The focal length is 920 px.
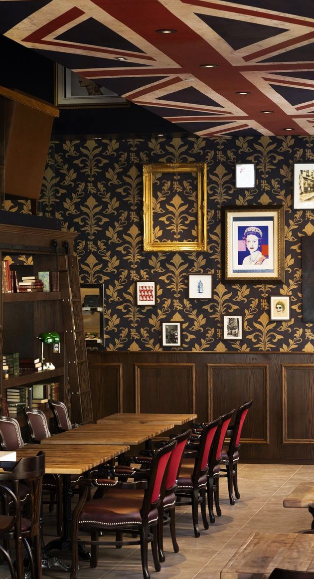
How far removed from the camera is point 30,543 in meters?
6.00

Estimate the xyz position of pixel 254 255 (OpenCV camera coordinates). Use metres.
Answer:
(1.16, -0.41, 10.91)

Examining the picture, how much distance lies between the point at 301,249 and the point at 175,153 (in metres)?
1.91

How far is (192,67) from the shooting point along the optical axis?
271 inches

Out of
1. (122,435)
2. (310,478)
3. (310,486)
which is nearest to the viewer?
(310,486)

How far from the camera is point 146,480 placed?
6.98 meters

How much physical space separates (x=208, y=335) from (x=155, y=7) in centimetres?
618

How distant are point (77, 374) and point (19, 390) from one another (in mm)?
973

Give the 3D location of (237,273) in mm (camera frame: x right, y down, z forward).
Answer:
(965, -196, 10934)

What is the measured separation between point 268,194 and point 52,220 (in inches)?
110

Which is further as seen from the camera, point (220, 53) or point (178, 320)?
point (178, 320)

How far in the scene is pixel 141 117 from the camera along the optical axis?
10.5 metres

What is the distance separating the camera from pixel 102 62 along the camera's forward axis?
22.0 ft

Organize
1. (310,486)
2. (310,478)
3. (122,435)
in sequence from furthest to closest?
(310,478), (122,435), (310,486)

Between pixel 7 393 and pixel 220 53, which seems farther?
pixel 7 393

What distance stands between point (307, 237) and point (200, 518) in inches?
157

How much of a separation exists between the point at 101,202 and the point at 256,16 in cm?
603

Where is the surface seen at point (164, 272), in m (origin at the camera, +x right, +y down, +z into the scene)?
(0.09, -0.21, 11.16)

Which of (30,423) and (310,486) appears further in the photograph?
(30,423)

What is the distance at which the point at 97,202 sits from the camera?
11312mm

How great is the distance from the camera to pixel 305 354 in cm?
1075

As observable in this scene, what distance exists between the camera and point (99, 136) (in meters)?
10.8

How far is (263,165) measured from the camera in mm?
10906
